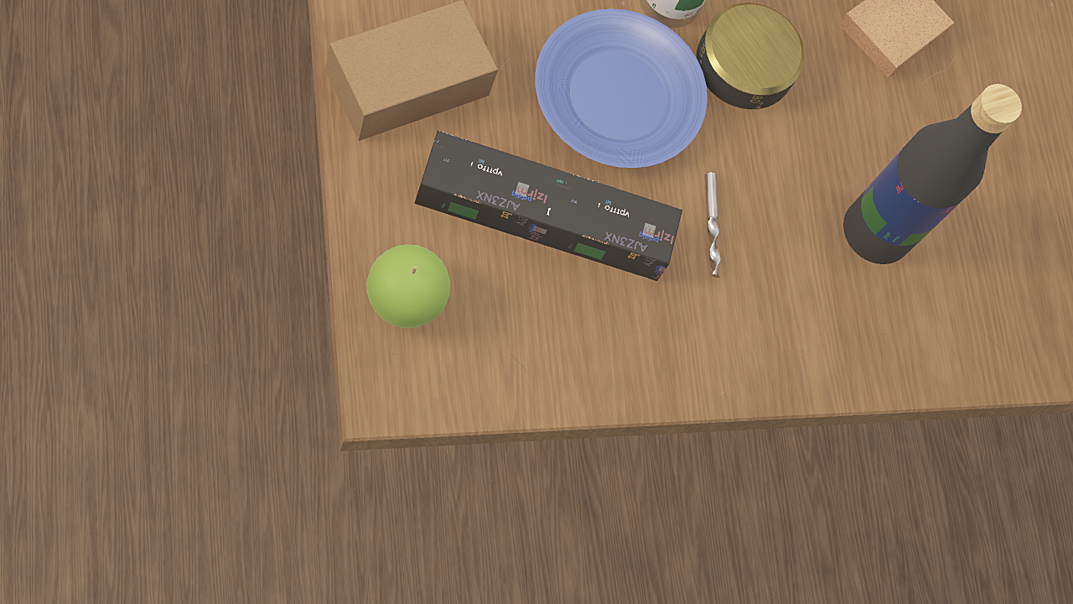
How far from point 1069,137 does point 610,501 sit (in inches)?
36.72

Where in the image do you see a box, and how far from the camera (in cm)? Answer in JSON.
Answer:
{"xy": [410, 70], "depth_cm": 133.9}

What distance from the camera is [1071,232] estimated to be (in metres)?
1.459

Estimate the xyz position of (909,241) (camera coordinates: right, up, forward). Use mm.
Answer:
(293, 48, 1368)

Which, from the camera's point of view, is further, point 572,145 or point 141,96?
point 141,96

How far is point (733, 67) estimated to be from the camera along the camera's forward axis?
141.0cm

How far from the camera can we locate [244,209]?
2.295 m

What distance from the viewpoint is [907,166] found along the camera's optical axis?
1295mm

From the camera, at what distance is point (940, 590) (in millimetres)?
2298

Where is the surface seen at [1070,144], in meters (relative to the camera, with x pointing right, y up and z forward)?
(0.458, 0.135, 1.489)

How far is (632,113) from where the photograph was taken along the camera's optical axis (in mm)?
1412

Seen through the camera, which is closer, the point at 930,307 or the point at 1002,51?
the point at 930,307

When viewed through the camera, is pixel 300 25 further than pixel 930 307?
Yes

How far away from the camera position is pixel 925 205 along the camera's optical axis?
1.306 meters

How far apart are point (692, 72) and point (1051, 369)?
37.9cm

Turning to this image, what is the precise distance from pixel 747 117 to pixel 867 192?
0.126 m

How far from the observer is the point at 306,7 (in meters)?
2.416

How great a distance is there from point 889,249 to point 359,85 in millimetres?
438
